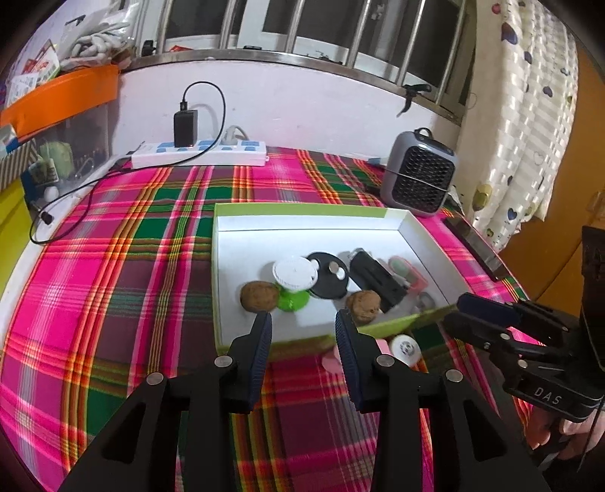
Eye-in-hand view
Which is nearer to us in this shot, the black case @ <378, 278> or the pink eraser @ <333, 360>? the pink eraser
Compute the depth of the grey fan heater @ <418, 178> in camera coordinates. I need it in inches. around 12.5 inches
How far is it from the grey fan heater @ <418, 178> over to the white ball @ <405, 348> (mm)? around 273 millimeters
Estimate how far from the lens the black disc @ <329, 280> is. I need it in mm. around 199 millimeters
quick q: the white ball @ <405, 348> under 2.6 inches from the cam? nope
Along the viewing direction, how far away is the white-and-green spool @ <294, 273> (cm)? around 17.1 centimeters
